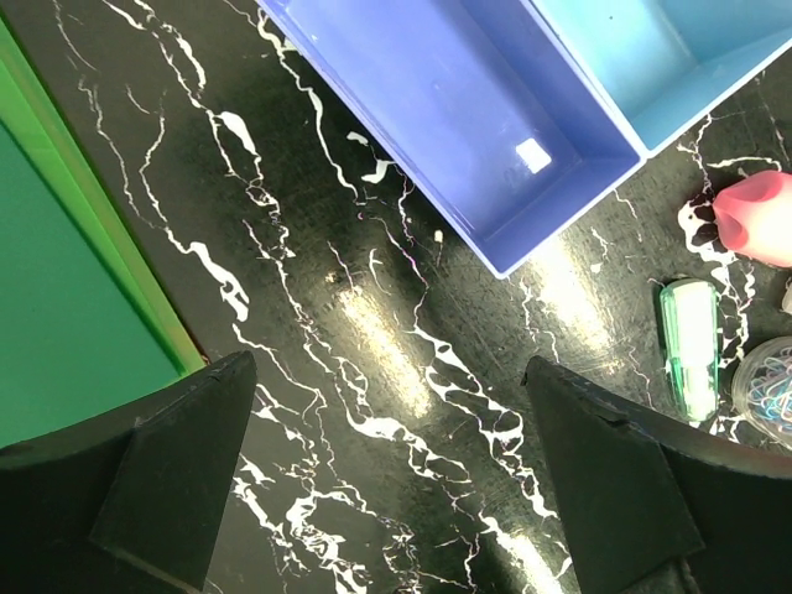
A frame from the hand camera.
Compared with the jaws, is the pink highlighter at x=751, y=209 on the left or the right? Answer in a sentence.

Relative to the end effector, the pink highlighter at x=751, y=209 falls on the right.

What's the approach distance from the fingertips to the pink highlighter at x=751, y=209? Answer in a sentence.

Ignoring sideways offset, the pink highlighter at x=751, y=209 is ahead of the fingertips along the approach axis by 0.100 meters.

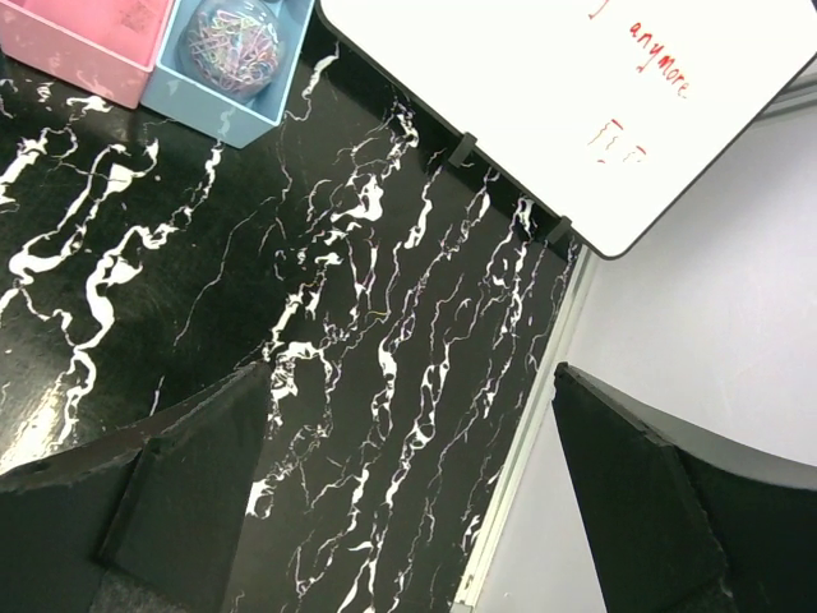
Compared with the jaws, is the light blue bin at x=234, y=121 on the left or the right? Answer in a sentence.

Relative to the end effector, the light blue bin at x=234, y=121 falls on the left.

What's the approach distance from the fingertips to the pink bin at x=89, y=56? Answer in a sentence.

Ignoring sideways offset, the pink bin at x=89, y=56 is ahead of the fingertips along the approach axis by 0.202 meters.

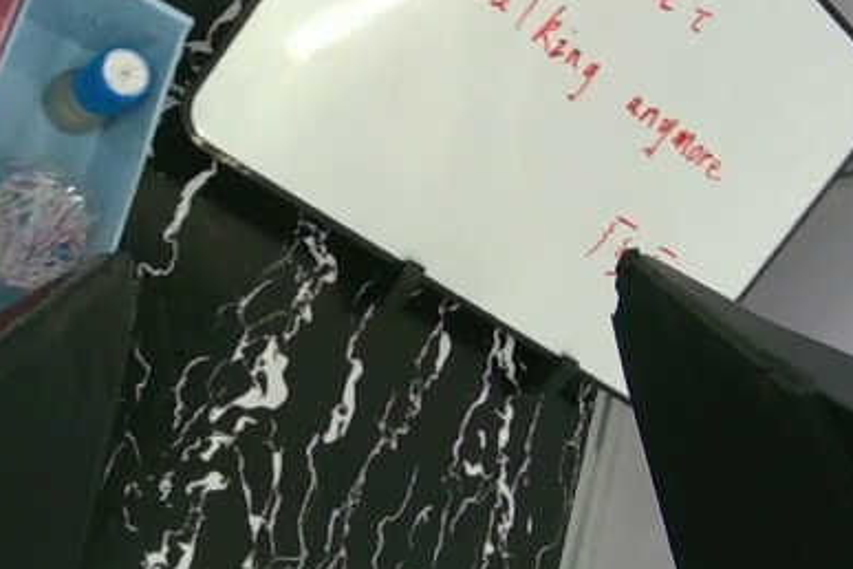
Compared with the jaws, is the light blue bin at x=82, y=9 on the left or the right? Answer in a sentence.

Relative to the end effector, the light blue bin at x=82, y=9 falls on the left.

What's the approach distance from the fingertips to the blue-capped bottle at x=91, y=93? Answer in a sentence.

Ignoring sideways offset, the blue-capped bottle at x=91, y=93 is ahead of the fingertips along the approach axis by 0.208 meters.

